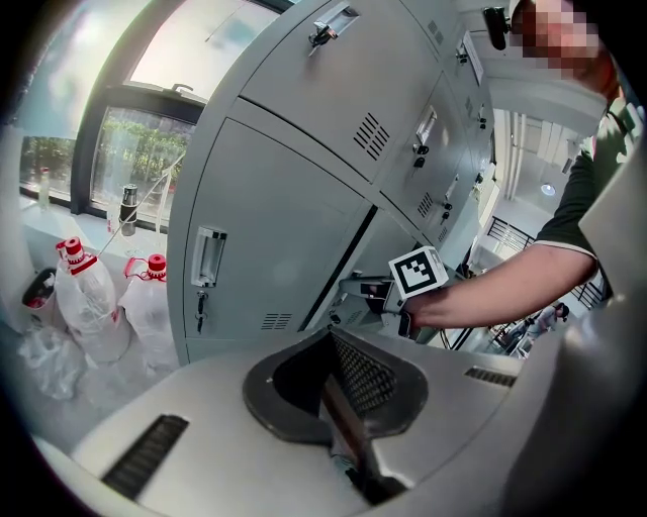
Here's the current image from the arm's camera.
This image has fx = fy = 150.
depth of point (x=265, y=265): 26.3 centimeters
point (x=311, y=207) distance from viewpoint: 24.9 centimeters
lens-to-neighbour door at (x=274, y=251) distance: 25.9 centimeters
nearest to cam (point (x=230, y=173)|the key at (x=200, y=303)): Point (x=230, y=173)
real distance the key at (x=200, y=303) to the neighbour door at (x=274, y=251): 16.2 centimeters
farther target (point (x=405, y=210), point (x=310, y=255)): Point (x=405, y=210)
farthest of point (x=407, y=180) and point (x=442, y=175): Point (x=442, y=175)
